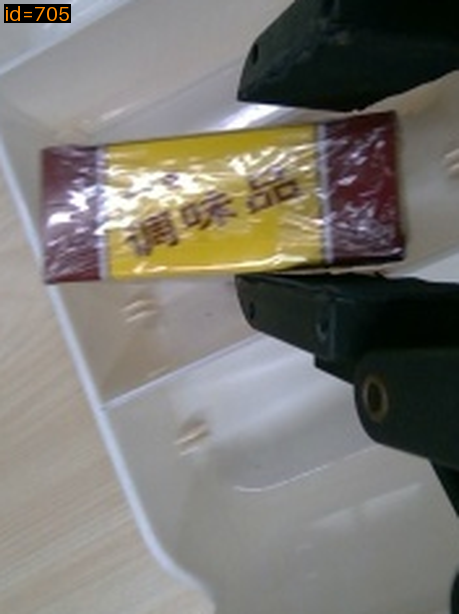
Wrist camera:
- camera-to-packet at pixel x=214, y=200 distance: 9.2 centimeters
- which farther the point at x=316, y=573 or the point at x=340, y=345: the point at x=316, y=573
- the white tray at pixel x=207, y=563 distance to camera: 17.3 centimeters
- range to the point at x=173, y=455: 19.8 centimeters
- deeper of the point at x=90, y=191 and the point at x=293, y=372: the point at x=293, y=372
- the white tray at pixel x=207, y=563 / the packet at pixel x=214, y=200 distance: 12.2 centimeters
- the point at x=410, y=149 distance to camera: 19.4 centimeters
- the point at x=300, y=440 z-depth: 20.8 centimeters
